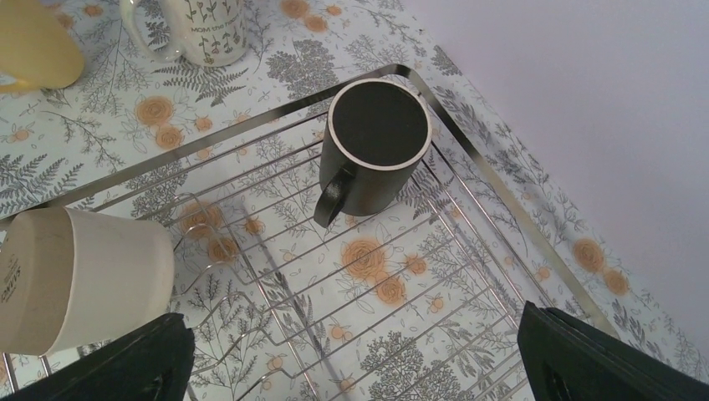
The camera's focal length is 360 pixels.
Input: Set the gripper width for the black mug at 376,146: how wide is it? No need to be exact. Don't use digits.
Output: eight centimetres
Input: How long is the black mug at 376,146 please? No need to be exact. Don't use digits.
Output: thirteen centimetres
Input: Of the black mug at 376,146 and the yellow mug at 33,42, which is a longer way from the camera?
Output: the yellow mug
